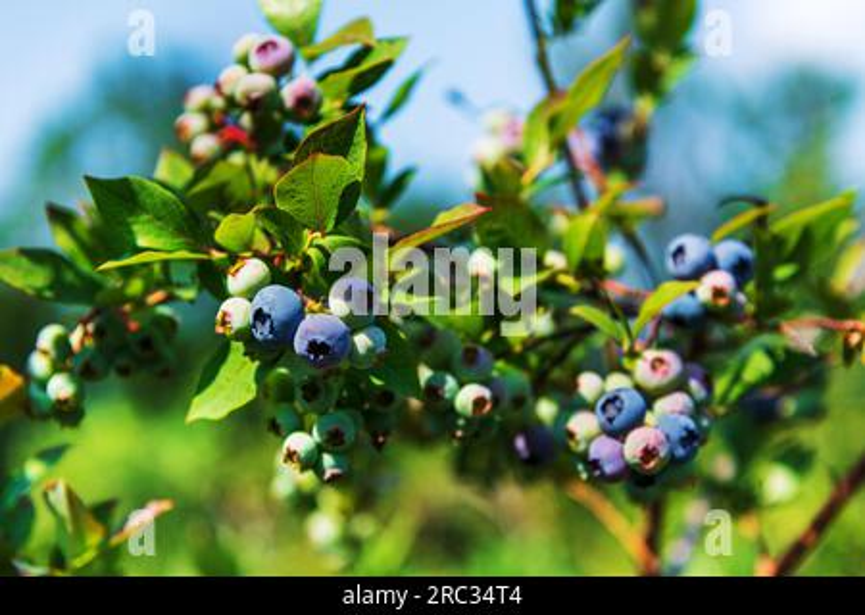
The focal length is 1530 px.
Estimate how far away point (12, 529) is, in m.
0.39
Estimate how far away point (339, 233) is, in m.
0.33
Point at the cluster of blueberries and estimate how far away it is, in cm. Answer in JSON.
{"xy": [316, 358], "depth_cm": 31.3}
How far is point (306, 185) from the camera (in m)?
0.32
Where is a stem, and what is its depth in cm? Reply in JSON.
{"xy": [652, 541], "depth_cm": 47.8}
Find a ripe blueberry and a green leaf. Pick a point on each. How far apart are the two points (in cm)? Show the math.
Ripe blueberry: at (275, 316), depth: about 31.1 cm
Green leaf: at (145, 214), depth: about 33.7 cm
Offset across the image: about 3.9 cm
Depth offset = 33.7 - 31.1 = 2.6 cm
Distance = sqrt(offset across the image^2 + depth offset^2) = sqrt(3.9^2 + 2.6^2) = 4.7 cm
